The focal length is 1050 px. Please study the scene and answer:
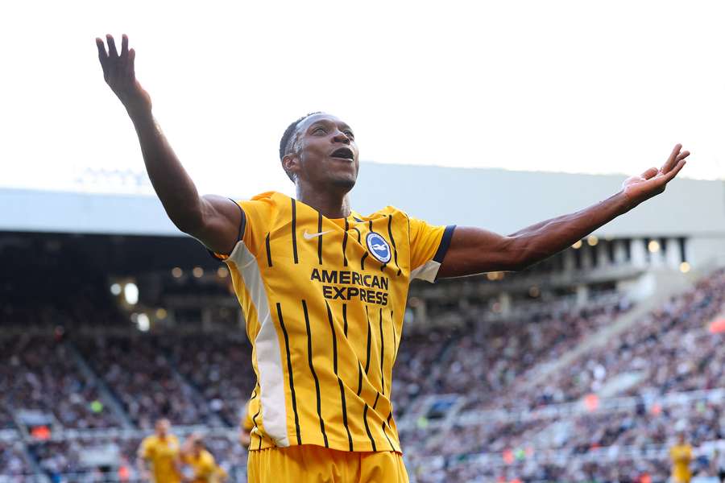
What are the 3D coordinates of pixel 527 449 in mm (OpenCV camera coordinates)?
(4523, 5718, 28953)

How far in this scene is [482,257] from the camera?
390 cm

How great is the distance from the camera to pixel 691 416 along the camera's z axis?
25156mm

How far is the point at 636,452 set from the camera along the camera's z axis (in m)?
24.9

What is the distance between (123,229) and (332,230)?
106 feet

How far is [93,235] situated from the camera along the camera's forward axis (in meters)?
38.9

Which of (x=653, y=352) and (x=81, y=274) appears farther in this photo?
(x=81, y=274)

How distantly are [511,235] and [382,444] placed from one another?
945mm

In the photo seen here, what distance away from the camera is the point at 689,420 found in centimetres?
2503

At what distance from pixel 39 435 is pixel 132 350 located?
34.0ft

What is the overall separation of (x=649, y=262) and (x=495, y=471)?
17.5 meters

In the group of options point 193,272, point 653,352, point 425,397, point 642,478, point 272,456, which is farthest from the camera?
point 193,272

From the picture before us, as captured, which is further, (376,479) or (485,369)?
(485,369)

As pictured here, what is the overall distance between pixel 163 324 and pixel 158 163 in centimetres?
4355

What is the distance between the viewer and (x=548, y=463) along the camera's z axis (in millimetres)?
26781

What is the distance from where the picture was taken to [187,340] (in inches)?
1716

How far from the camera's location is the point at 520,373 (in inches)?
1522

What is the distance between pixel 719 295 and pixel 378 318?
108ft

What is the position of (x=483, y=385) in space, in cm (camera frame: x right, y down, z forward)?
(447, 530, 3884)

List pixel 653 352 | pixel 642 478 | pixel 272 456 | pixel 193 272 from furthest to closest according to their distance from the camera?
pixel 193 272 → pixel 653 352 → pixel 642 478 → pixel 272 456

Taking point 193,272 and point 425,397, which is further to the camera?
point 193,272

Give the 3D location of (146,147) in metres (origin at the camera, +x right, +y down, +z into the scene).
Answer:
(-0.64, -0.28, 3.12)

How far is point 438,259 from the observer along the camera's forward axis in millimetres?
3908
